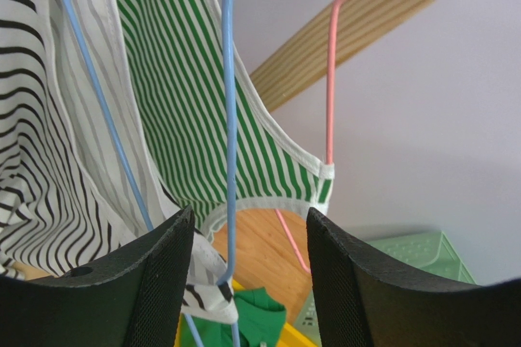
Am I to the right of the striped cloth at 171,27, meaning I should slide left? Yes.
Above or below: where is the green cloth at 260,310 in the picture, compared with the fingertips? Below.
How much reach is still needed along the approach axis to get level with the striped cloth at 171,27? 15.8 centimetres.
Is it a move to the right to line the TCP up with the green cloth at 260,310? Yes.
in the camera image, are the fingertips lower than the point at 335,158 Yes.
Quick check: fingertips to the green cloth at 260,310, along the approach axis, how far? 8.3 centimetres.
